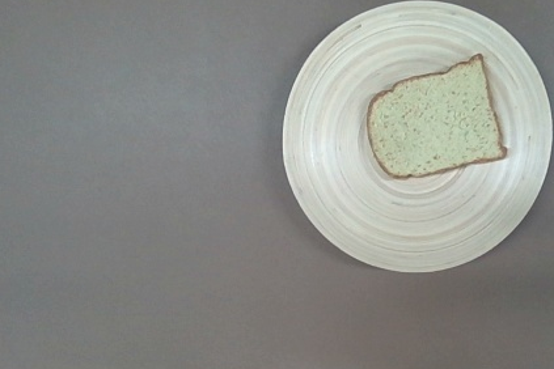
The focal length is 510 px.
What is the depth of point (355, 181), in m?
0.60
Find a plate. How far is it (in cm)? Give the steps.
Pixel: (426, 223)
Edges: (417, 1), (417, 271)
Size in pixels = 271 - 1 = 270 px
Actual size ~ 30.0 cm
Distance from the camera = focal length * actual size / size in pixels = 510 * 30.0 / 270 = 56.7 cm
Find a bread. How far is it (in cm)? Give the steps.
Pixel: (431, 124)
Edges: (369, 137), (491, 106)
Size in pixels = sqrt((491 - 369)**2 + (137 - 106)**2) = 126 px
Actual size ~ 13.9 cm
Distance from the camera = focal length * actual size / size in pixels = 510 * 13.9 / 126 = 56.3 cm
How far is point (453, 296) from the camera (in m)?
0.64
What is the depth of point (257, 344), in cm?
66.2
